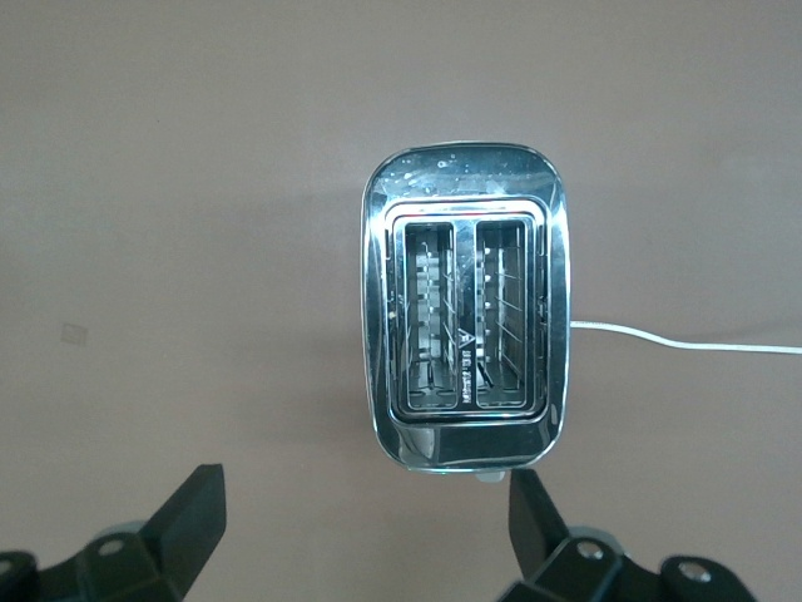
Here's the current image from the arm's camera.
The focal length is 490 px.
### Compute the x-y correction (gripper frame, no approach) needed to point the gripper at the toaster located at (464, 339).
A. left: 5.7 cm, up: 1.0 cm
B. right: 5.7 cm, up: 1.0 cm
B.

### How far is it, along the gripper's heading, from the fingertips to the toaster located at (464, 339)?
A. 10.8 cm
B. 19.8 cm
B.

